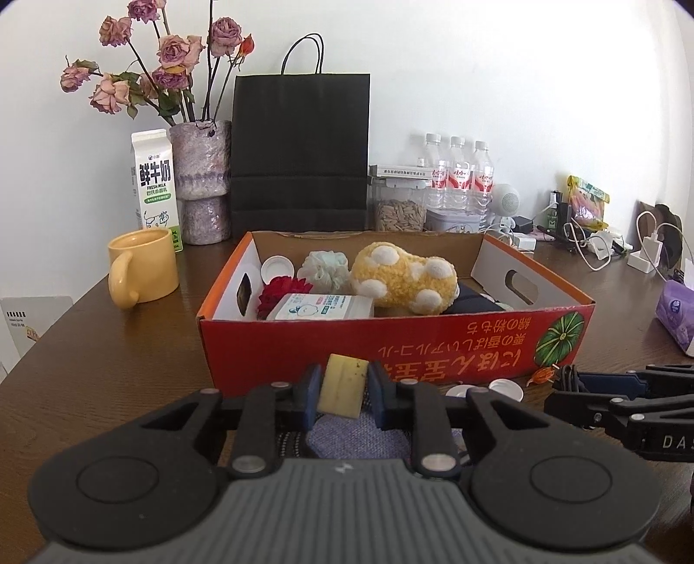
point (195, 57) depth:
15.1 inches
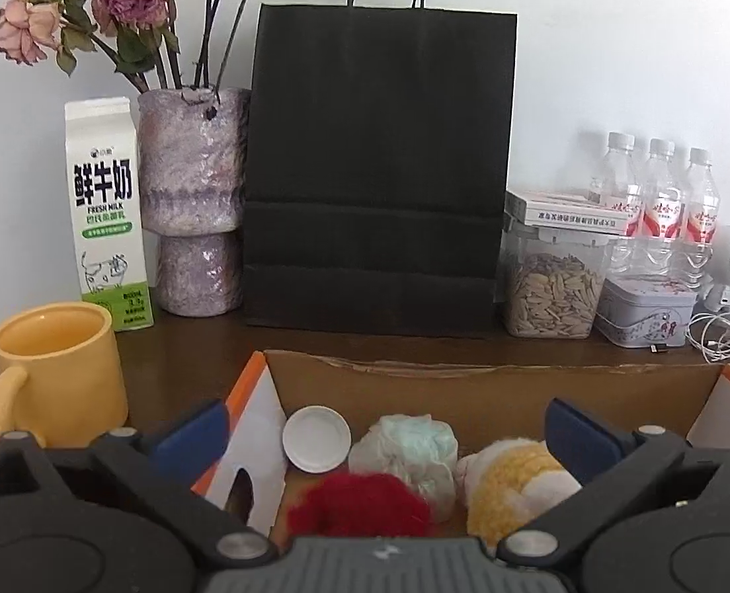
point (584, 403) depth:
11.7 inches
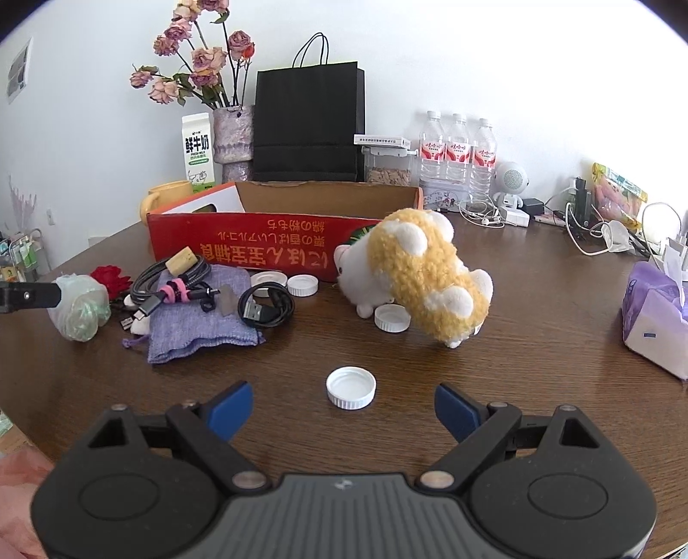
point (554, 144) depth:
23.5 inches
